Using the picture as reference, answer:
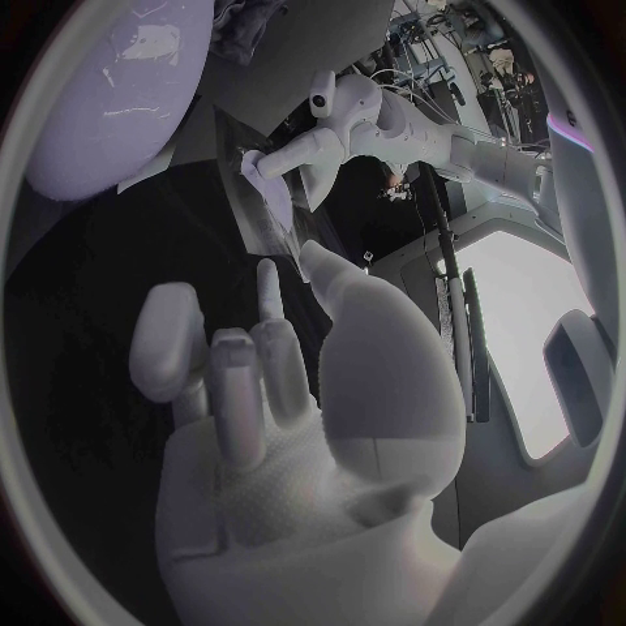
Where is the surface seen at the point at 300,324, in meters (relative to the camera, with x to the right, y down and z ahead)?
(-0.053, 0.066, 1.230)

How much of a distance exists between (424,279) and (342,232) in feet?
5.064

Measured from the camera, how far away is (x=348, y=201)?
2.641m

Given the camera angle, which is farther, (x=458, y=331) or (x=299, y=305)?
(x=299, y=305)

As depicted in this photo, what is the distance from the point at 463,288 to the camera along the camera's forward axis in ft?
1.400

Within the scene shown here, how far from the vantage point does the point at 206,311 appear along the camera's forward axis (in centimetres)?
63.1

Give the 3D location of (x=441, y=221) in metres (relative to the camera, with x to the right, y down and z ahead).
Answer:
(0.496, -0.272, 0.507)

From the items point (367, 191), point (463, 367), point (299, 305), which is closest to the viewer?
point (463, 367)

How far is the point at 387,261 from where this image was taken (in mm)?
2709

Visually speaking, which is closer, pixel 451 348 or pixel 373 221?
pixel 451 348

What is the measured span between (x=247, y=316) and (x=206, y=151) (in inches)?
23.51

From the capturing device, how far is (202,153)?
32.9cm

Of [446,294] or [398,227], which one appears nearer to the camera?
[446,294]

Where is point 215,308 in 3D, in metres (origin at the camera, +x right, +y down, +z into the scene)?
(-0.390, -0.013, 0.679)

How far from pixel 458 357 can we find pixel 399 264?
240.0cm

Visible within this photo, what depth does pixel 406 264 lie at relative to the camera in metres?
2.350

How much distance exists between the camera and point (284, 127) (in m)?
2.221

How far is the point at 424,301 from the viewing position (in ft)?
5.739

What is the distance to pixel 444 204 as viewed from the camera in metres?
2.035

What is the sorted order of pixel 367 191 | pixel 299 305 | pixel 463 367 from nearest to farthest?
1. pixel 463 367
2. pixel 299 305
3. pixel 367 191

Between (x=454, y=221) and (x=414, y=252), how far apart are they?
855 millimetres

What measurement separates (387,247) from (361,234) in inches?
19.42

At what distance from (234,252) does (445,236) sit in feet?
3.109
